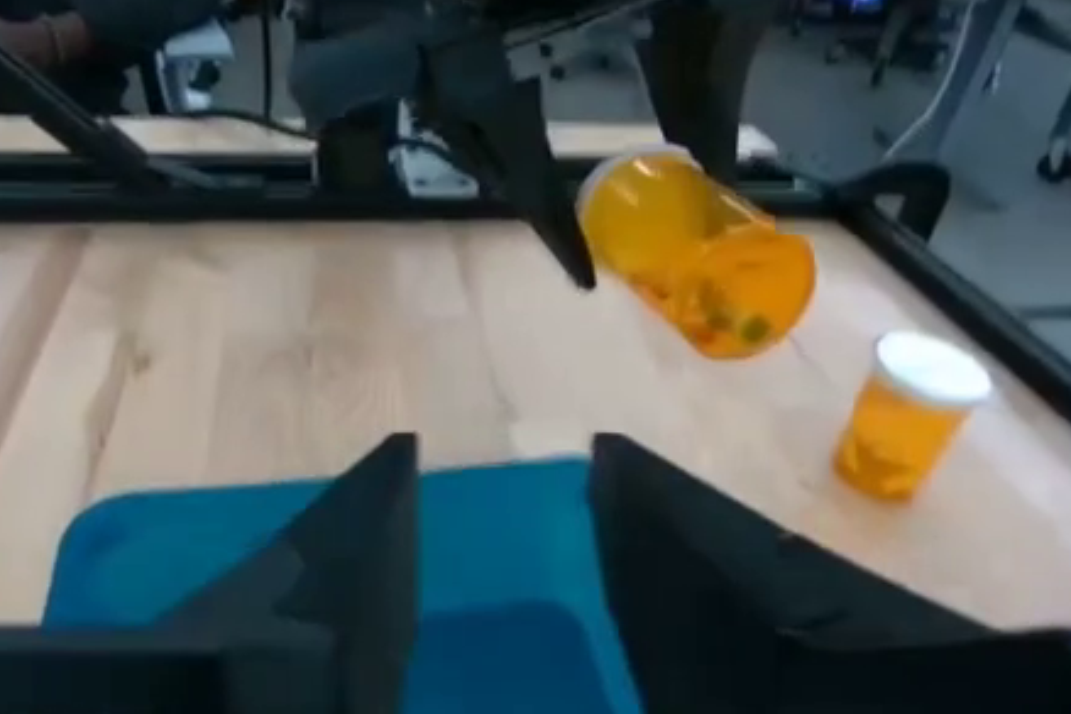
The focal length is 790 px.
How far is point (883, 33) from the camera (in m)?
3.641
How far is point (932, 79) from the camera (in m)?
3.621
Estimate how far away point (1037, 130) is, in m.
3.235
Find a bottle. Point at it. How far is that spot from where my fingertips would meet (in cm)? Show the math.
Where the fingertips would meet: pixel (503, 461), depth ≈ 10.9 cm
Bottle: pixel (680, 238), depth ≈ 21.6 cm
Ahead = object depth - fingertip depth = 21.6 - 10.9 = 10.7 cm
Right of the fingertips ≈ 5.9 cm
Down from the fingertips ≈ -4.2 cm
Total distance = √(ahead² + right² + down²) = √(10.7² + 5.9² + (-4.2)²) = 12.9 cm
